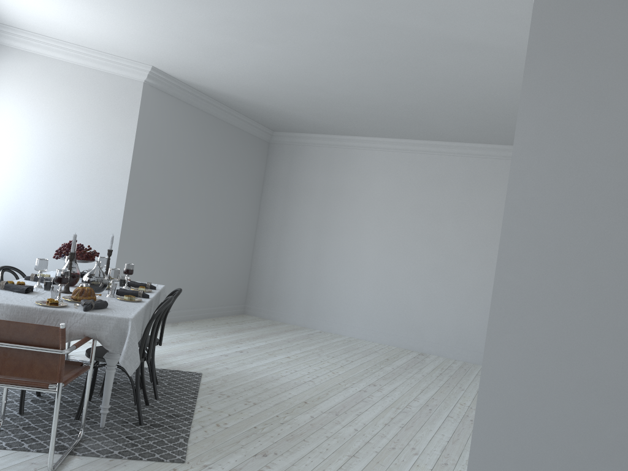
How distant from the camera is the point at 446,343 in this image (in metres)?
8.48

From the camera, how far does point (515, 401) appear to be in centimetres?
197

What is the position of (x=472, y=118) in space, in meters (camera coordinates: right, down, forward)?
(2.03, -1.51, 6.98)

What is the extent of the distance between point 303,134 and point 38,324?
270 inches

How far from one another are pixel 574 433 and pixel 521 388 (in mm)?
220

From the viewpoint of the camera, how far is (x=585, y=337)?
1.90 m

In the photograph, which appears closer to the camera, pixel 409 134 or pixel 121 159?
pixel 121 159

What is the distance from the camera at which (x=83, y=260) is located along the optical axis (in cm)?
479

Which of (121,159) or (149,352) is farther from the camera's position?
(121,159)

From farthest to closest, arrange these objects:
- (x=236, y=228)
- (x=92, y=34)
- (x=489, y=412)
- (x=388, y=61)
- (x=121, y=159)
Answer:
1. (x=236, y=228)
2. (x=121, y=159)
3. (x=92, y=34)
4. (x=388, y=61)
5. (x=489, y=412)

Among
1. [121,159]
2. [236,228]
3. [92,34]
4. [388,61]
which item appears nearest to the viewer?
[388,61]

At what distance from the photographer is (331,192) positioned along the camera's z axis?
9418 millimetres

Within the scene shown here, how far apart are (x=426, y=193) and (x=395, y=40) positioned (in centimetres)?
423

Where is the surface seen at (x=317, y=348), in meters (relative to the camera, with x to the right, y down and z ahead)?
(0.06, 1.59, 7.66)

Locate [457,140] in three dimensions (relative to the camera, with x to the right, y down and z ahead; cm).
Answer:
(221, -146, 835)

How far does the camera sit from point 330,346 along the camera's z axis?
7.99 m

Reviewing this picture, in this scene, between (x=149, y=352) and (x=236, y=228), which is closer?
(x=149, y=352)

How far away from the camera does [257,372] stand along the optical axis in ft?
19.2

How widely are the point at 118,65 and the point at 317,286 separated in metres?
4.73

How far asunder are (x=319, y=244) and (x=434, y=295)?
214 cm

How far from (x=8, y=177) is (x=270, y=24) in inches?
141

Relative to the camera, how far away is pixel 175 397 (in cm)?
458

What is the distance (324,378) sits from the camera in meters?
6.00
